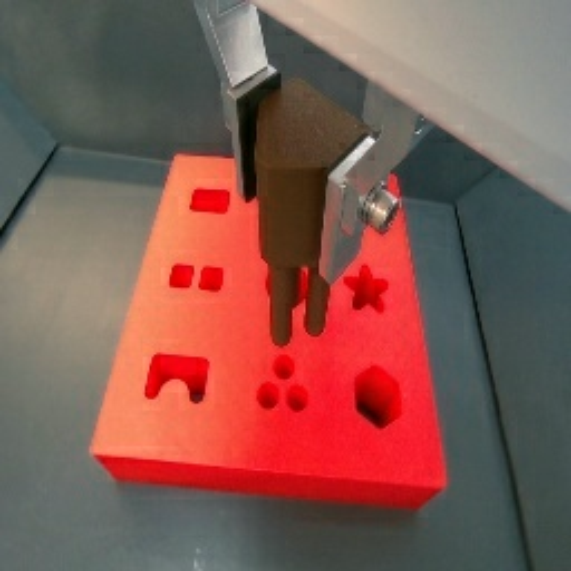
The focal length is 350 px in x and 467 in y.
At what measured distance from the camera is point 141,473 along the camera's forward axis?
241 millimetres

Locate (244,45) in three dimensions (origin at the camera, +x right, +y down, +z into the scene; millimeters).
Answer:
(-14, -70, 135)

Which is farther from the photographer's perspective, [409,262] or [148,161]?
[148,161]

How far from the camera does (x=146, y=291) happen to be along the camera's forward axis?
0.909 ft

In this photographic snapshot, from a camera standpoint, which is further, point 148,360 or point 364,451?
point 148,360

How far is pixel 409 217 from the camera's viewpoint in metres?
0.40

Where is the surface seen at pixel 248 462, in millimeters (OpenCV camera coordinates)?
(-19, 85, 221)

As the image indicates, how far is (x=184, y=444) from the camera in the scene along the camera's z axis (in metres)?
0.22

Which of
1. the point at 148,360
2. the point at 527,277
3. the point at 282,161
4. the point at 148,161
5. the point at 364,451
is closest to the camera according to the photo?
the point at 282,161

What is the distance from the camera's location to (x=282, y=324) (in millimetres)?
179

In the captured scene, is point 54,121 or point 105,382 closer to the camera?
point 105,382

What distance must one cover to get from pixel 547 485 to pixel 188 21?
43.3 centimetres

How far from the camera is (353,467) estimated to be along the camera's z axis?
0.22m

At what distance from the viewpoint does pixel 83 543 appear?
23.9cm

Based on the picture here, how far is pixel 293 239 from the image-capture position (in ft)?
0.47

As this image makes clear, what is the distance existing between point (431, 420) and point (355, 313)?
0.260 ft

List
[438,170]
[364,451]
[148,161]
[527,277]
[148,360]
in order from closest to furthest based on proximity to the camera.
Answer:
[364,451] → [148,360] → [527,277] → [438,170] → [148,161]

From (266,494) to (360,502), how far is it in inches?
2.73

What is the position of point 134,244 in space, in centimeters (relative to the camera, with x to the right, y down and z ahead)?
(-15.1, -3.2, 36.3)

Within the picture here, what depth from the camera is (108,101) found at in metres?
0.40

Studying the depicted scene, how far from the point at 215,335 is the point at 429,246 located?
0.832 feet

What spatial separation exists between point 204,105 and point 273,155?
0.989 ft
